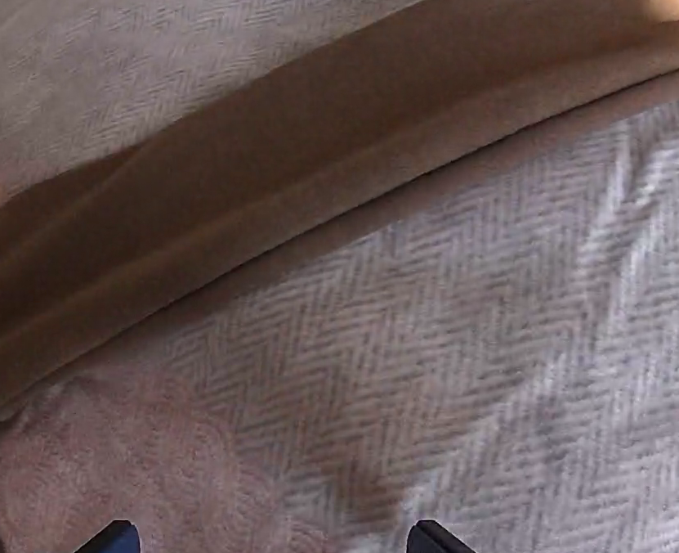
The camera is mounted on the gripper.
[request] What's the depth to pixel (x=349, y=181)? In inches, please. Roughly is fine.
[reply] 8 in from the camera.
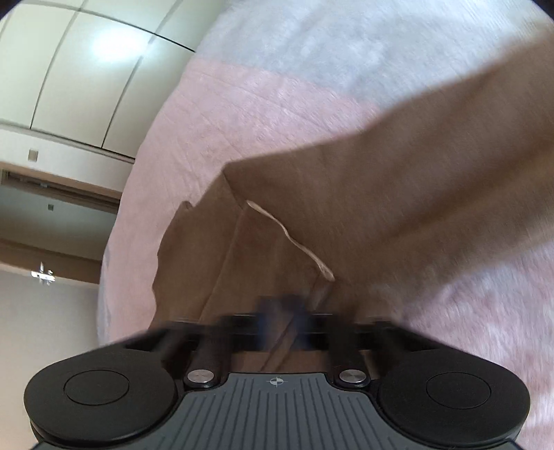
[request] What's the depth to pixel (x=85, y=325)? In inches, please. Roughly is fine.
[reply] 59 in from the camera.
